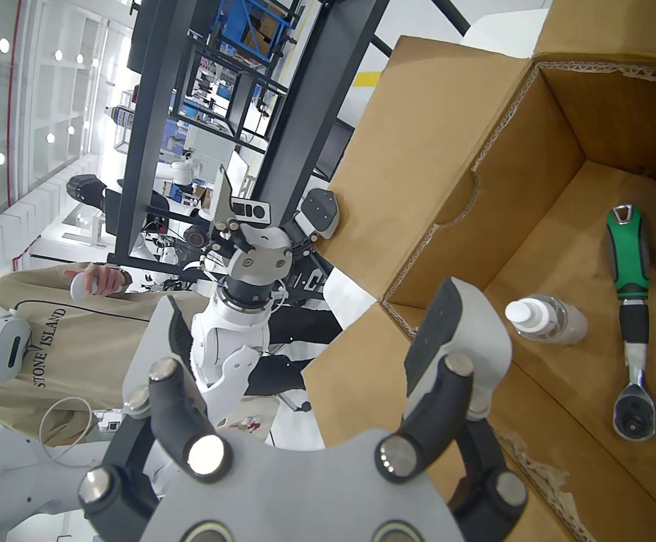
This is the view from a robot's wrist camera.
(1) Check if pixel (x=142, y=221) is closer to camera than pixel (x=294, y=321). Return a boolean.
Solution: true
(2) Check if pixel (x=515, y=357) is closer to camera than pixel (x=130, y=389). Return a boolean.
Solution: false
(3) Check if pixel (x=290, y=183) is closer to camera than pixel (x=256, y=224). Return a boolean.
Solution: false
(4) For this image, determine the depth of pixel (x=325, y=54). Reply in plain English.
Solution: The camera is 60.6 cm from pixel (x=325, y=54).
